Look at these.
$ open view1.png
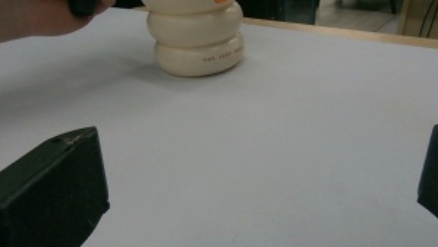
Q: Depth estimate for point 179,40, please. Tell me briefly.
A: Estimated at 32.6 cm.
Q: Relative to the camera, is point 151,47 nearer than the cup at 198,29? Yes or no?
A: no
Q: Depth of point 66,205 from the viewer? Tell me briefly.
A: Around 7.5 cm.
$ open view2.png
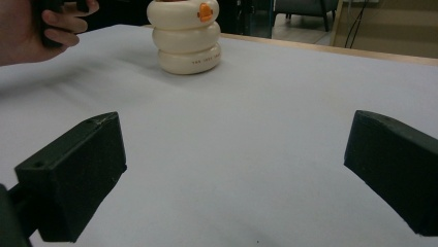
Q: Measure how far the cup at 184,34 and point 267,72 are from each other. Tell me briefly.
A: Around 13.0 cm, point to point.
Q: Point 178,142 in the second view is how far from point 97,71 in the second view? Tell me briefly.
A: approx 25.8 cm
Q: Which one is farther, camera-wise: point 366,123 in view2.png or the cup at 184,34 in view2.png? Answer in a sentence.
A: The cup at 184,34 in view2.png is further away.
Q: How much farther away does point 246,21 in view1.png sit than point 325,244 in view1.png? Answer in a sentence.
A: That's about 43.1 cm.
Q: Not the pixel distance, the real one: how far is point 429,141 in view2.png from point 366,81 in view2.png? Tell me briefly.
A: Around 26.6 cm.
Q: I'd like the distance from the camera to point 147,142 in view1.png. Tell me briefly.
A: Estimated at 25.3 cm.
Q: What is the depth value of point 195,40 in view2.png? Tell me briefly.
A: Somewhere near 31.0 cm.
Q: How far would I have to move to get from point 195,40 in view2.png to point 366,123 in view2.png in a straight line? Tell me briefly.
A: Just about 27.0 cm.
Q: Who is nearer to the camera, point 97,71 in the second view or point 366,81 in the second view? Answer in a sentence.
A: That would be point 366,81 in the second view.
